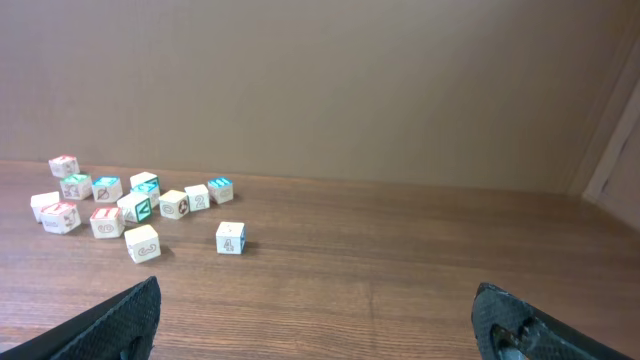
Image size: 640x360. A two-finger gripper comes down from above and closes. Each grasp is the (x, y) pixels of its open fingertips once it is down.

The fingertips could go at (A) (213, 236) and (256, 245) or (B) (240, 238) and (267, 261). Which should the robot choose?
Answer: A

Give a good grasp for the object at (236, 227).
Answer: [[211, 242], [253, 245]]

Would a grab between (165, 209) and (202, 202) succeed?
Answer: No

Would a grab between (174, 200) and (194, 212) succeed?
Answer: Yes

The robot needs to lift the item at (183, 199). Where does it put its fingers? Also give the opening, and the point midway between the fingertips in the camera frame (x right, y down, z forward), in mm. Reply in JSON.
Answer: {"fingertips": [[155, 213], [213, 202]], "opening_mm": 84, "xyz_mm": [-199, 44, 490]}

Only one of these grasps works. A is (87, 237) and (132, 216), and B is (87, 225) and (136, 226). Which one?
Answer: B

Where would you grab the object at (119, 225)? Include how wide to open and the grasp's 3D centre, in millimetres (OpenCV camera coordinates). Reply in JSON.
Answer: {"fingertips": [[81, 226], [140, 226]], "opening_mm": 76, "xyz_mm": [-276, 64, 432]}

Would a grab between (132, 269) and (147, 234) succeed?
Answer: Yes

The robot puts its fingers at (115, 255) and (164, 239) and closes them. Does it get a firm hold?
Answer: Yes

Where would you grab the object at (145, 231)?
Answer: [[118, 257], [166, 242]]

